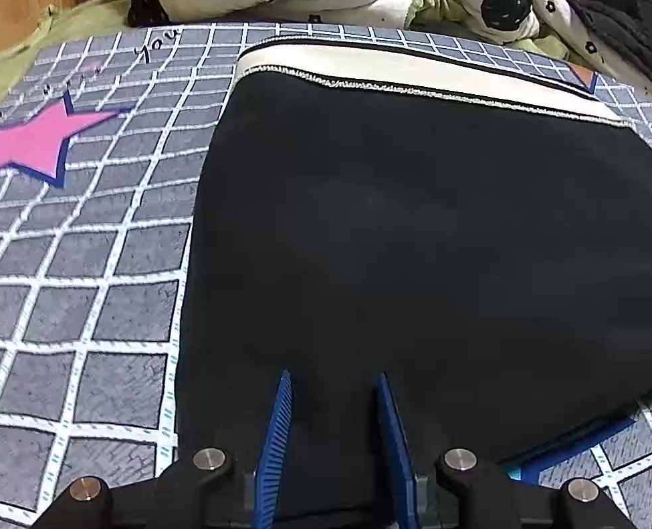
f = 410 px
Tell me how far into the scene the grey checked sheet located at (26, 296) sits, measured from the camera. -> approx. 16.6 cm
Distance of the black pants located at (441, 242) relative to the grey checked sheet located at (26, 296)? -> approx. 19.9 cm
From the camera, how far is the pink star located at (31, 142)? -> approx. 27.5 cm
How far is the black pants located at (441, 242) from me, looking through this camera? -> approx. 16.7 cm
Say how much deeper the point at (271, 34) sits than the point at (125, 362). -> approx. 31.8 cm
how far away is the point at (271, 34) from the pink star located at (31, 142) -> approx. 32.2 cm
How far is the point at (257, 420) from where the picture was taken? -> approx. 9.0 cm
